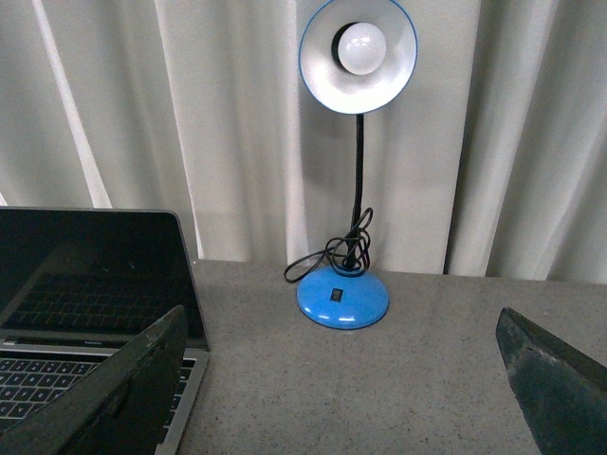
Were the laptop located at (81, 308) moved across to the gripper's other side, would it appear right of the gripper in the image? yes
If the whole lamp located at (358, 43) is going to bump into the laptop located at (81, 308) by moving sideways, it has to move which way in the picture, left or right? left
